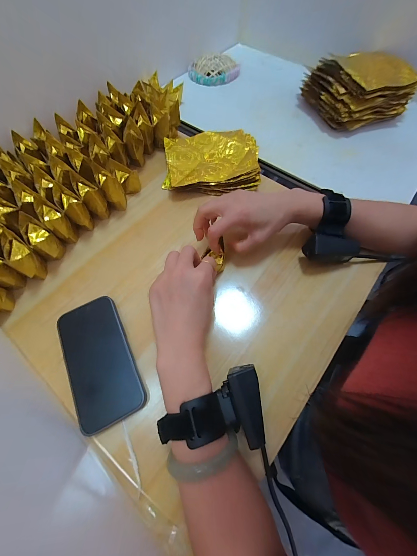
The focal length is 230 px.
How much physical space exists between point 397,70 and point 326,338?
546 mm

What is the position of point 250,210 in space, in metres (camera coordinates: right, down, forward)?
(0.054, -0.085, 0.280)

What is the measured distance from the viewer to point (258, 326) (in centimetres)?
29.6

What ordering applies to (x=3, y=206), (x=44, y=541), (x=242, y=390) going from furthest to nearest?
(x=3, y=206)
(x=44, y=541)
(x=242, y=390)

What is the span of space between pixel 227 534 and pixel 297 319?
0.697ft

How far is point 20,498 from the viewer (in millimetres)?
300

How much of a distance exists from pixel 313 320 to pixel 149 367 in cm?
21.7

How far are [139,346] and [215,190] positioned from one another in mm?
277

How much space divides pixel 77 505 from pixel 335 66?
815 mm

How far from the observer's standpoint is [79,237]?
14.63 inches

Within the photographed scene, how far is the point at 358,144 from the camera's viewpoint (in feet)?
1.413

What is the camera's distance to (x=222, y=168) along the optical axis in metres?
0.390

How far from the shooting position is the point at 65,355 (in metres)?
0.291

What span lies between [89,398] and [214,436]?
0.157 m

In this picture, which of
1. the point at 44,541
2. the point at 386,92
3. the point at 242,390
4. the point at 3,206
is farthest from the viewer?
the point at 386,92

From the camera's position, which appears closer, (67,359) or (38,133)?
(67,359)

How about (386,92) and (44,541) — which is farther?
(386,92)

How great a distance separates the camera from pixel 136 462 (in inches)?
9.44

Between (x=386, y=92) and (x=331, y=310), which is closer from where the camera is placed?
(x=331, y=310)

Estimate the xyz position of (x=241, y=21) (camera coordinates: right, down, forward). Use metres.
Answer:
(0.069, -0.531, 0.453)

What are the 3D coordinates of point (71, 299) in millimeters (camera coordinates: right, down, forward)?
(-187, 29, 318)

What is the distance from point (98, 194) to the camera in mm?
337

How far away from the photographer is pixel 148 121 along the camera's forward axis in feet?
1.396
